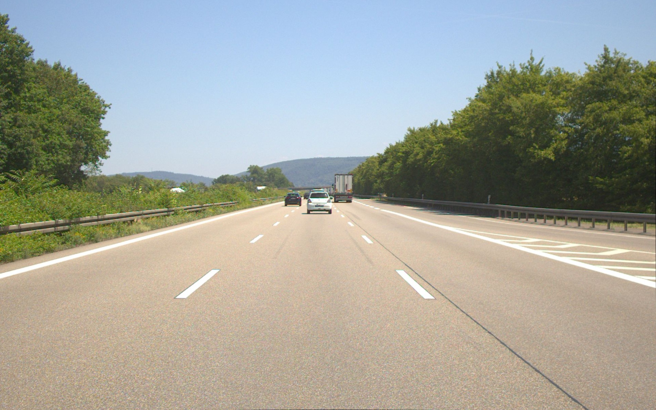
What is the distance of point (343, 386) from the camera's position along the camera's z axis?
9196 mm

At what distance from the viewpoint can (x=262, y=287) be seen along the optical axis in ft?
59.9

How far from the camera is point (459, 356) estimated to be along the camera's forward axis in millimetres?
10882

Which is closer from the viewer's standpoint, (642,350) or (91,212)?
(642,350)

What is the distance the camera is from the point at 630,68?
6723 cm

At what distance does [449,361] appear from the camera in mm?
10443

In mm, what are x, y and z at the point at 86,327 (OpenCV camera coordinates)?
(-2625, 1380, 12832)

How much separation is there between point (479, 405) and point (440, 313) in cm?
634

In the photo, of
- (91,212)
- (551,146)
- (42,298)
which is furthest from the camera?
(551,146)

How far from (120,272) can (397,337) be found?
10.5m

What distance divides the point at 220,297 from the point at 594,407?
29.5 ft

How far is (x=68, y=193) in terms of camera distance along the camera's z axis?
109 feet

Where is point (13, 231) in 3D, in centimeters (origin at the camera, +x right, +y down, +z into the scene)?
(-711, 69, 2662)

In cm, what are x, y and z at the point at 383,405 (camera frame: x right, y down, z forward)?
(42, 146, 837)

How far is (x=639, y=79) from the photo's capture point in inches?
2584

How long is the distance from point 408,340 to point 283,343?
1.35 m

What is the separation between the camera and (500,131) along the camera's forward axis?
78451 millimetres

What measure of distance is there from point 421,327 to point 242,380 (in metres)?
3.99

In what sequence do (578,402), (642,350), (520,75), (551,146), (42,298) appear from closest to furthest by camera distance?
(578,402) < (642,350) < (42,298) < (551,146) < (520,75)

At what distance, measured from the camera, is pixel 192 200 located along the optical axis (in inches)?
2513

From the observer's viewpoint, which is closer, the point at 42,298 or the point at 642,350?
the point at 642,350

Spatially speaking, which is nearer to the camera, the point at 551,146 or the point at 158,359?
the point at 158,359

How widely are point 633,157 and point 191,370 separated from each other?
57555mm
